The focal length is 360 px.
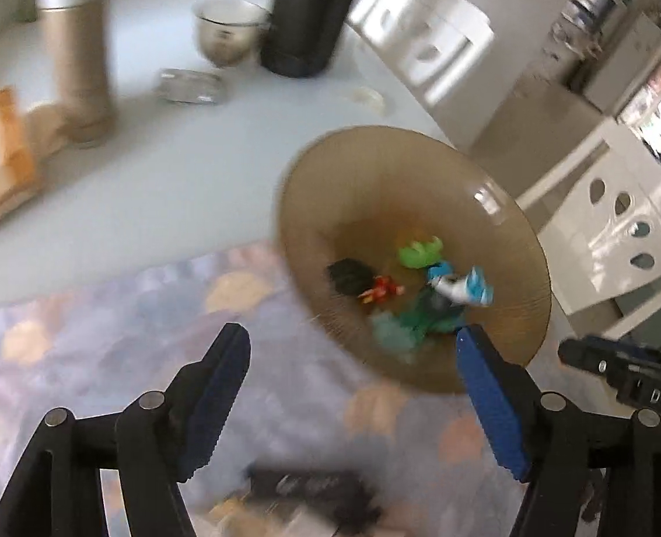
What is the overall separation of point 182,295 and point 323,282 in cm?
11.5

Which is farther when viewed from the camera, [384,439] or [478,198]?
[478,198]

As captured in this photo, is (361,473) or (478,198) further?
(478,198)

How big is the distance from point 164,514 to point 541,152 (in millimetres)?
2949

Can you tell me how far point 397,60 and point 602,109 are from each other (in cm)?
516.1

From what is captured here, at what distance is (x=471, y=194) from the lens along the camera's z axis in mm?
363

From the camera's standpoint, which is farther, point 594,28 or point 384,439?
point 594,28

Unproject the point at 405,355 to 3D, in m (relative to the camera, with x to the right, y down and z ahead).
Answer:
(0.058, 0.068, 0.269)

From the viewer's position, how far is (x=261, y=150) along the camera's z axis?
1.246ft

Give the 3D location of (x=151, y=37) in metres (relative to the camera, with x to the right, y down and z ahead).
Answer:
(-0.303, -0.368, 0.444)

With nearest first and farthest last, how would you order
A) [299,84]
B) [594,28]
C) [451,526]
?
[451,526]
[299,84]
[594,28]

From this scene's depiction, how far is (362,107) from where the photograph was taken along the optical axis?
1.573 feet

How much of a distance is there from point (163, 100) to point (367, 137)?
0.264m

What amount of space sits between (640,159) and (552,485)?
72.9cm

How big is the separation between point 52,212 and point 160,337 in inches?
6.73

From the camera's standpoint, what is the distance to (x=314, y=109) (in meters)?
0.445

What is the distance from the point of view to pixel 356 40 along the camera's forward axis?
0.611 m

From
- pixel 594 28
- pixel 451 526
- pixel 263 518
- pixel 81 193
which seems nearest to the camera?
pixel 263 518

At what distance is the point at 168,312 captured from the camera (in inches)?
10.32

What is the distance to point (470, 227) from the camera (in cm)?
36.7

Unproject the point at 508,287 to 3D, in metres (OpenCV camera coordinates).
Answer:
(0.178, 0.022, 0.330)

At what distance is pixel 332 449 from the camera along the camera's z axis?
248 mm

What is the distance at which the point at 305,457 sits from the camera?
9.44 inches
